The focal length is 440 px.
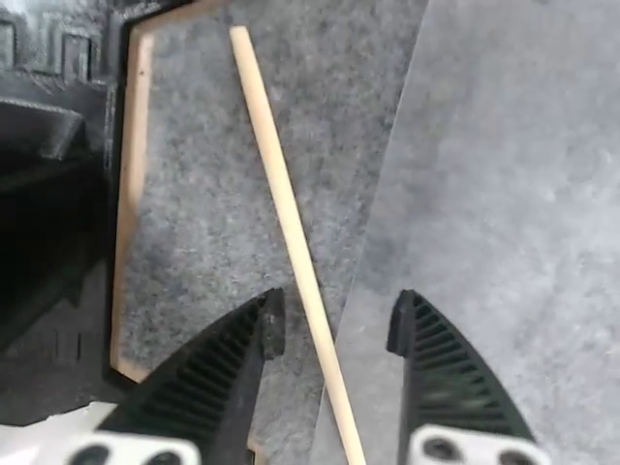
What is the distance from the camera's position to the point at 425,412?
0.082 metres

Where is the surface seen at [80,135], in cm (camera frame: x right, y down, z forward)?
(-6.2, -2.6, 11.5)

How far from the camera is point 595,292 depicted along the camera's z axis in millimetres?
141

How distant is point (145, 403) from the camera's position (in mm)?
83

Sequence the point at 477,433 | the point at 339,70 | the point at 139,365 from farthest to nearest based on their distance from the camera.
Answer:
the point at 139,365 → the point at 339,70 → the point at 477,433

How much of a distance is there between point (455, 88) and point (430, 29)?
0.017 meters

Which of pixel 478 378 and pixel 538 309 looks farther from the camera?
pixel 538 309

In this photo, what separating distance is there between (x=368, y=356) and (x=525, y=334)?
5.2cm

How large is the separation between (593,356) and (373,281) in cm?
8.3

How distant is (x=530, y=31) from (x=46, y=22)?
122mm

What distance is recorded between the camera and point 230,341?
0.341 feet

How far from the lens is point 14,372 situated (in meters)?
0.134

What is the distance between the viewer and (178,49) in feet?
0.362

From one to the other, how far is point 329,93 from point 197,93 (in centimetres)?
3.5

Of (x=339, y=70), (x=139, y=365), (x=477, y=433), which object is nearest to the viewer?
(x=477, y=433)

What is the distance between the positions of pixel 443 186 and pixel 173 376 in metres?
0.086

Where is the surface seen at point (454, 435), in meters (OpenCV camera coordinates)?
(0.023, 0.034, 0.074)

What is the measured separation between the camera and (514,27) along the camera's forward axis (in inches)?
4.50

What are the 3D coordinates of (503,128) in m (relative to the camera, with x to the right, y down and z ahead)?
(0.051, -0.029, 0.122)

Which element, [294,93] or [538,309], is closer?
[294,93]

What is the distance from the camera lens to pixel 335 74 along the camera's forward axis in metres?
0.115

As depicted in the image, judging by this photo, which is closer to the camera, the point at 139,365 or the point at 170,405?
the point at 170,405

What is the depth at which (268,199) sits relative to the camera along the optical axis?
4.91 inches
